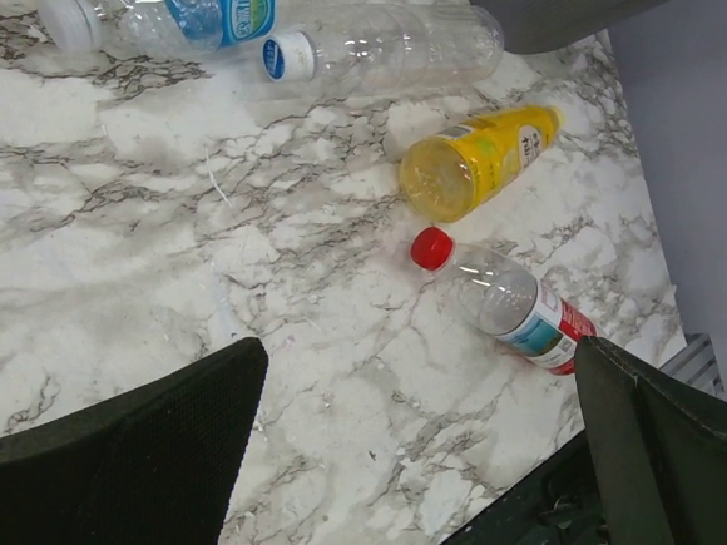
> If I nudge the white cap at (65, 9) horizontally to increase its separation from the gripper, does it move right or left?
left
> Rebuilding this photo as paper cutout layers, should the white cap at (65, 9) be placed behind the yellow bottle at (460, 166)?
no
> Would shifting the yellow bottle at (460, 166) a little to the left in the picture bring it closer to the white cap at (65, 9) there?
yes
